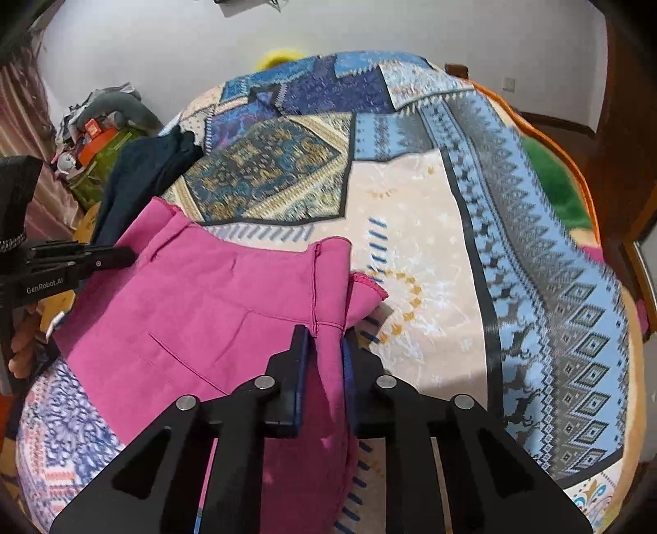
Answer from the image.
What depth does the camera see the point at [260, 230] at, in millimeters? 218
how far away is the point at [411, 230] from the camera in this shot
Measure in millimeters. 174
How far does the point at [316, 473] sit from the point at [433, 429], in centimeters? 5.6
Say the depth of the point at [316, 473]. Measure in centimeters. 8.2
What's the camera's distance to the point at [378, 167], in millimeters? 223
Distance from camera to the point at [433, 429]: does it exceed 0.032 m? Yes.
